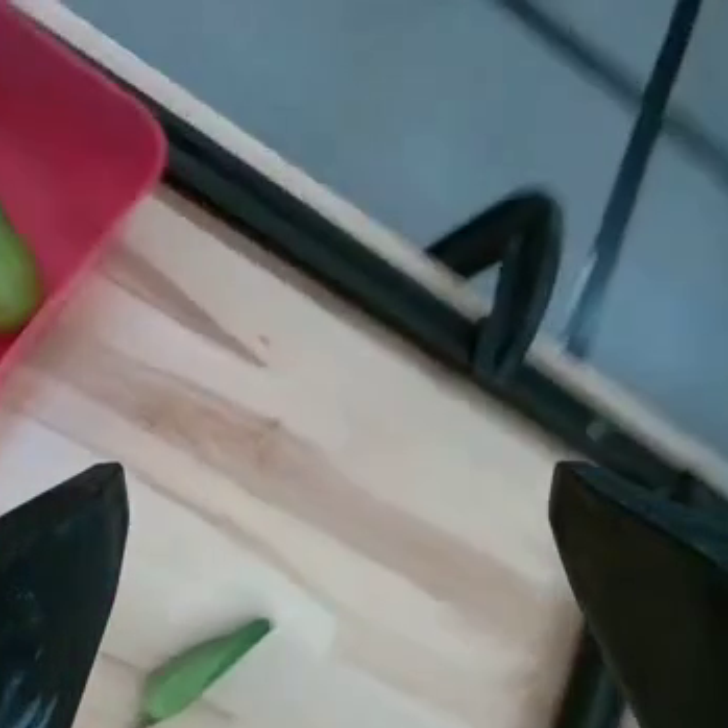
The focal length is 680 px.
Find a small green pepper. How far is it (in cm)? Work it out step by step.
Position in the image: (197, 668)
Edge pixels: (138, 711), (267, 619)
Size in pixels = √((267 - 138)² + (711 - 619)²) = 158 px
Real size ≈ 5.7 cm
Depth = focal length · real size / size in pixels = 680 · 5.7 / 158 = 24.5 cm
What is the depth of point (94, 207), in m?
0.266
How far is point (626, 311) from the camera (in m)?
1.449
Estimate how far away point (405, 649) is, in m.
0.285
